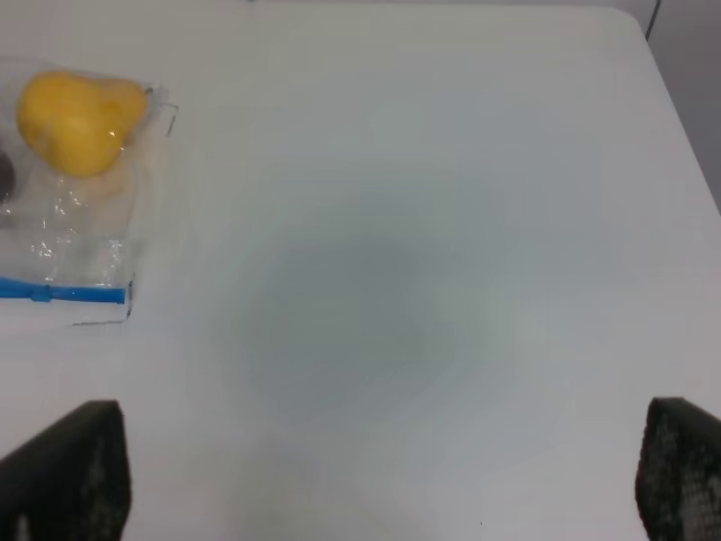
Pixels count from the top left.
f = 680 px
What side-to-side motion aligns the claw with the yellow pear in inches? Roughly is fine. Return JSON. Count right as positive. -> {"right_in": -8}
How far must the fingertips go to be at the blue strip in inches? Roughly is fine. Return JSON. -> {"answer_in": 15}
